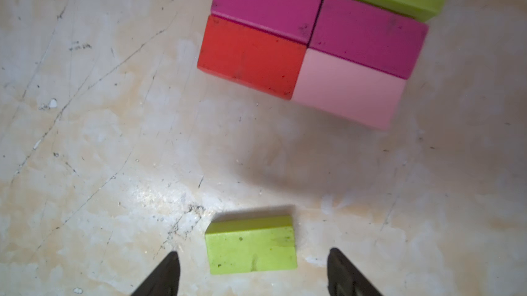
Prompt: Which of the pink wooden block at column 339, row 86 or the red block at column 249, row 57 does not have the other one to its left, from the camera's view?
Response: The red block

Prompt: If a robot mixed up left and right and fetched what it thought was the right one of the red block at column 249, row 57 and the pink wooden block at column 339, row 86 in this image, which would it bring, the red block at column 249, row 57 or the pink wooden block at column 339, row 86?
Response: The red block

